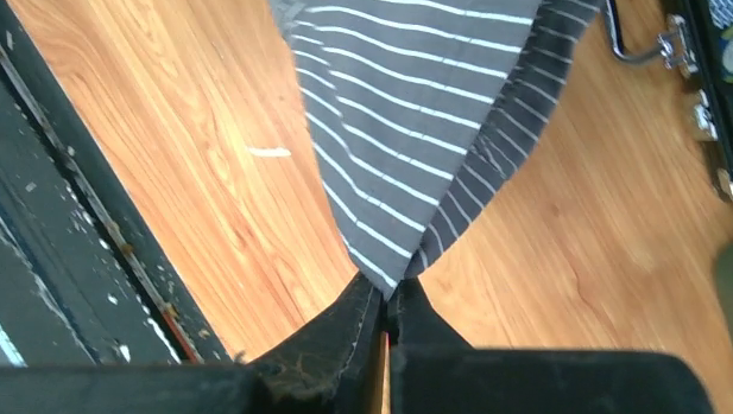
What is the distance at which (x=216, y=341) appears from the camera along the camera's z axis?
15.62 inches

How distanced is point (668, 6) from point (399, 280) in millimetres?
278

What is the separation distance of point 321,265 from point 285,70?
13.8 centimetres

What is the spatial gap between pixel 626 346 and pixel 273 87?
0.986 feet

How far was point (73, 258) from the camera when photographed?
410 mm

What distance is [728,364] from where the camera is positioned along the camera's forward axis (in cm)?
31.8

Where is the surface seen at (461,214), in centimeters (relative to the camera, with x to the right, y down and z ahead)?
(2.6, 0.2, 13.5)

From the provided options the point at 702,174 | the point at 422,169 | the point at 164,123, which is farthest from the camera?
the point at 164,123

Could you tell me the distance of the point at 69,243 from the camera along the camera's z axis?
0.409m

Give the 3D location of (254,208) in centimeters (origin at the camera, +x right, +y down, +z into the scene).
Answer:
(-7.9, 0.1, 37.4)

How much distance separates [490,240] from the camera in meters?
0.341

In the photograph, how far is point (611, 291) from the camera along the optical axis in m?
0.328

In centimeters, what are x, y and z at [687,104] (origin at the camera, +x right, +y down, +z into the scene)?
(18.9, -6.0, 28.5)

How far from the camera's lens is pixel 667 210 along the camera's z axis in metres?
0.315

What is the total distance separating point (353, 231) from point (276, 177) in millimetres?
251

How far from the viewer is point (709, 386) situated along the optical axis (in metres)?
0.322

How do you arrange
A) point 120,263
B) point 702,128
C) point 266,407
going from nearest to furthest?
point 266,407, point 702,128, point 120,263

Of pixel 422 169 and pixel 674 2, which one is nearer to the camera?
pixel 422 169

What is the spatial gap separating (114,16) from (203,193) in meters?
0.140

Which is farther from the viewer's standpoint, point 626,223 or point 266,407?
point 626,223

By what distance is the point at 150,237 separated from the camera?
39.8 cm

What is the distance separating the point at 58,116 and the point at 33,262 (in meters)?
0.115
